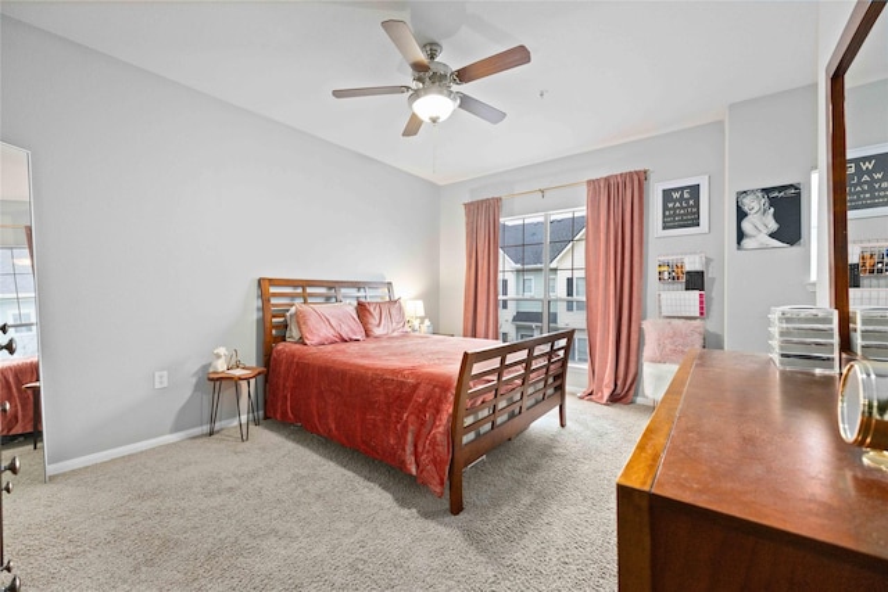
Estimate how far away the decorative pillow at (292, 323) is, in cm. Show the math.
Opposite edges: (293, 305), (293, 342)
True size ≈ 34.7 cm
Size in the image = 342 − 305 = 37 px
Focal length ≈ 360 px
Distance from the camera = focal length × true size / size in the image = 360 × 34.7 / 37 = 337.6 cm
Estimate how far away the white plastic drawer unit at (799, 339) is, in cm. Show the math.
Opposite edges: (769, 339), (838, 339)
True size ≈ 21.9 cm
Size in the image = 838 − 769 = 69 px
Distance from the camera = focal length × true size / size in the image = 360 × 21.9 / 69 = 114.3 cm
